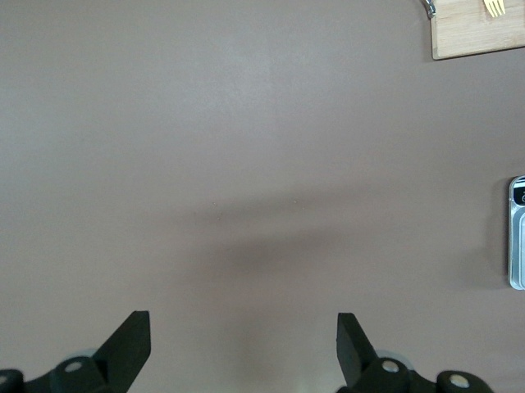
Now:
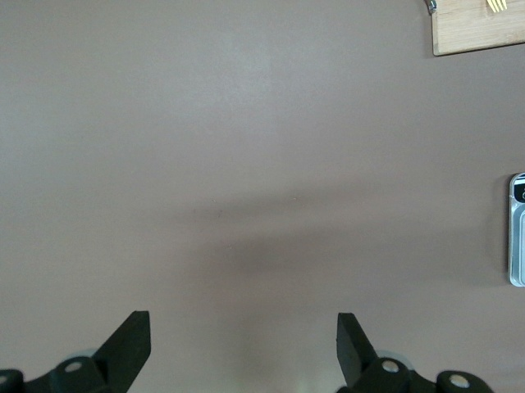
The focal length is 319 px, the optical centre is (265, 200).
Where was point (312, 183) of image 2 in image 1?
[312, 186]
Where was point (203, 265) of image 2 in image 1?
[203, 268]
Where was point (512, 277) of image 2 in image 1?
[512, 281]
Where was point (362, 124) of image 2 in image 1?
[362, 128]
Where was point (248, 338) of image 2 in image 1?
[248, 341]
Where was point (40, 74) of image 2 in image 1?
[42, 77]
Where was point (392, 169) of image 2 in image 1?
[392, 173]
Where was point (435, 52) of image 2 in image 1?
[435, 56]
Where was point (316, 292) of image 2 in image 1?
[316, 295]
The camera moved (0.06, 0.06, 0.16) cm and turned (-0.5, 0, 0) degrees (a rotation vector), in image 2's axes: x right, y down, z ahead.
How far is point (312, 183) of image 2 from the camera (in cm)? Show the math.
Same point in image 1: (312, 186)
Lens distortion: small
Corrected for the turn = (312, 186) rotated by (0.5, 0, 0) degrees = (312, 183)
Parallax in x = 312 - 312 = 0 px, too small to triangulate
Estimated depth ~ 52.6 cm
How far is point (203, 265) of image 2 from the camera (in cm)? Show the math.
Same point in image 1: (203, 268)
Lens distortion: small
Corrected for the turn = (203, 268) rotated by (0.5, 0, 0) degrees = (203, 265)
Parallax in x = 203 - 203 = 0 px, too small to triangulate
Estimated depth ~ 55.8 cm
